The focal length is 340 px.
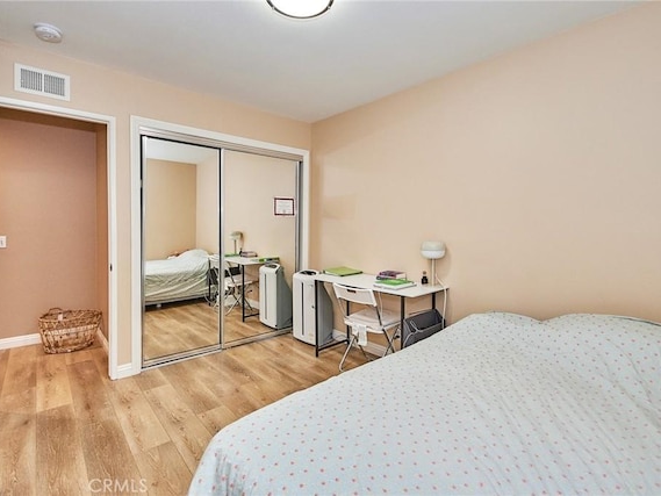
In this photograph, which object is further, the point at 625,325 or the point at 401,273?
the point at 401,273

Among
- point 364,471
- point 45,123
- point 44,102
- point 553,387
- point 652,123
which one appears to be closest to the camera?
point 364,471

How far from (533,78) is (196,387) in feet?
10.8

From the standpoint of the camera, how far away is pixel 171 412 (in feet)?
7.49

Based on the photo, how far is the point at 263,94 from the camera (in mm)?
3123

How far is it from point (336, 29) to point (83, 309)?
3.86 meters

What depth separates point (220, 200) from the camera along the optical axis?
3.35 metres

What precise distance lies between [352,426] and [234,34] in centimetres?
232

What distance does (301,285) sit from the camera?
3.59 metres

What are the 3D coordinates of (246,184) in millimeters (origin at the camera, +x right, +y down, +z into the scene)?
(-883, -672, 3552)

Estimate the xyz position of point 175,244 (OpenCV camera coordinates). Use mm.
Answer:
(-1454, -32, 3162)

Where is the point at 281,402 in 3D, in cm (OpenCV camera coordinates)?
(-19, 61, 132)

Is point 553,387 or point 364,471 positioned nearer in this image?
point 364,471

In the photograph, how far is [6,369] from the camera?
2852 millimetres

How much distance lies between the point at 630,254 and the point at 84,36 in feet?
11.7

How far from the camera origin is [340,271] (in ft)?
11.2

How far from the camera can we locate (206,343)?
3404mm

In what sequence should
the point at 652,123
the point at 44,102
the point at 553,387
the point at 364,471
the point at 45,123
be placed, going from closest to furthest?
1. the point at 364,471
2. the point at 553,387
3. the point at 652,123
4. the point at 44,102
5. the point at 45,123

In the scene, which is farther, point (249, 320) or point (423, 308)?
point (249, 320)

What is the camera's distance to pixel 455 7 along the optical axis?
1.88 meters

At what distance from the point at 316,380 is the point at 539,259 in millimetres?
1901

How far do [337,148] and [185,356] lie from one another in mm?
2603

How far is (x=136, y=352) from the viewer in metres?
2.84
